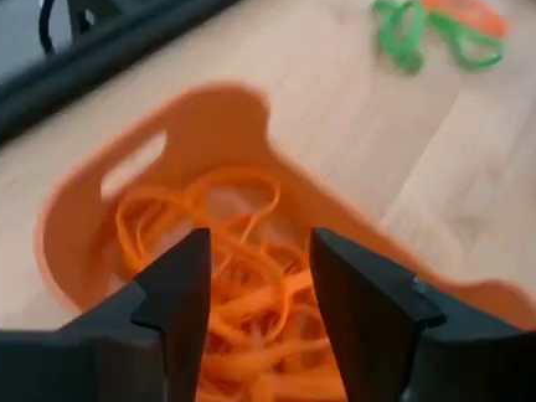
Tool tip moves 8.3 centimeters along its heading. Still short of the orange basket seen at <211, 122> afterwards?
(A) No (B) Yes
(A)
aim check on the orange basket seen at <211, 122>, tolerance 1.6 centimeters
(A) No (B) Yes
(A)
